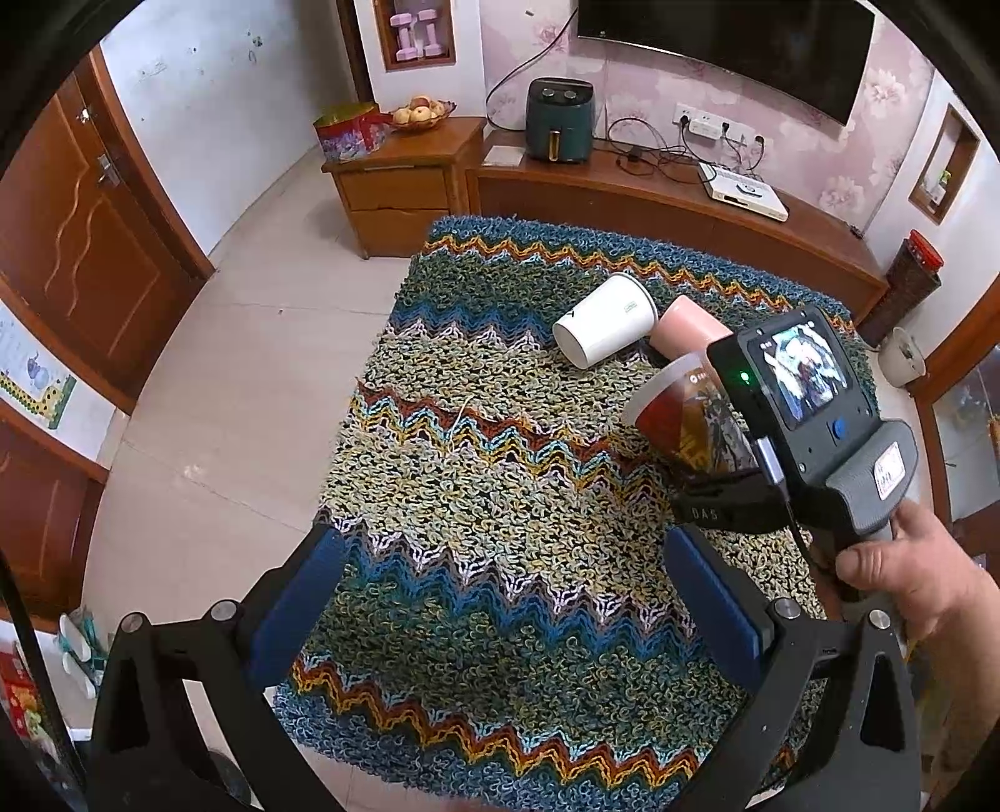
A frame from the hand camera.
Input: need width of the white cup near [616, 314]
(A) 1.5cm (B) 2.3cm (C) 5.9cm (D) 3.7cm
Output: C
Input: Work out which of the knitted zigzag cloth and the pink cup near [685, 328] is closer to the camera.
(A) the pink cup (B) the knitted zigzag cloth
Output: B
